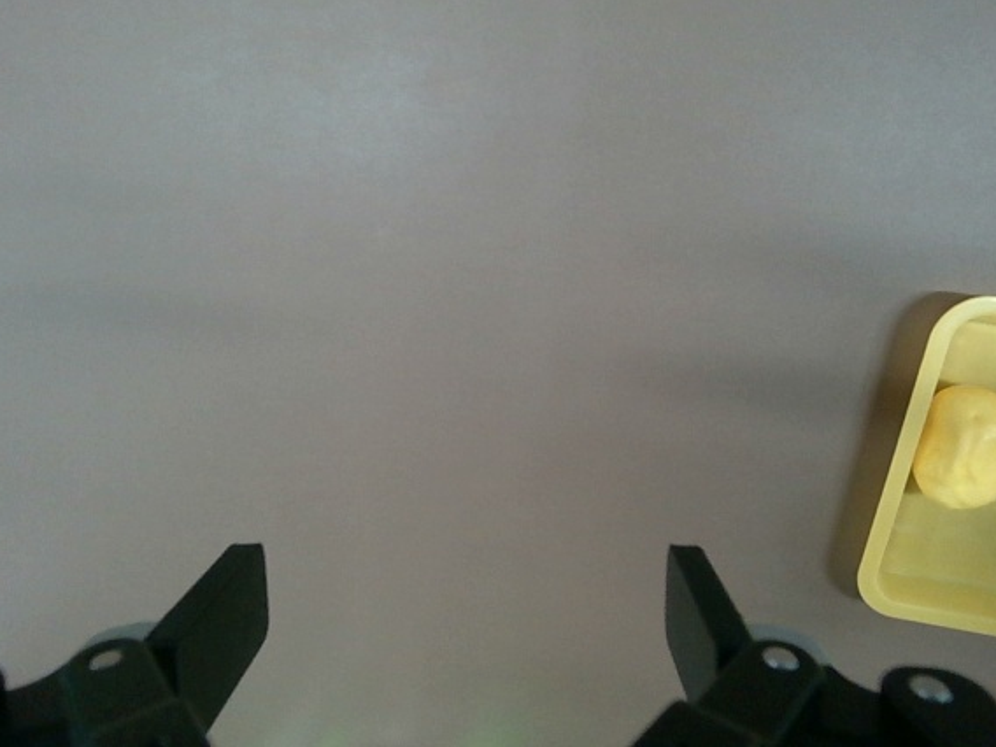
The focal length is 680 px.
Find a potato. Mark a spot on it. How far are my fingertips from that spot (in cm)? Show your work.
Where the fingertips would meet: at (467, 590), depth ≈ 16.4 cm
Potato: at (967, 456), depth ≈ 47.2 cm
Ahead = object depth − fingertip depth = 47.2 − 16.4 = 30.8 cm
Right of the fingertips ≈ 33.0 cm
Down from the fingertips ≈ 2.4 cm
Total distance = √(ahead² + right² + down²) = √(30.8² + 33.0² + 2.4²) = 45.2 cm
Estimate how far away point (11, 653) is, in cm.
67.8
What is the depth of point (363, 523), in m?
0.593
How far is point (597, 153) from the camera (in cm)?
50.1
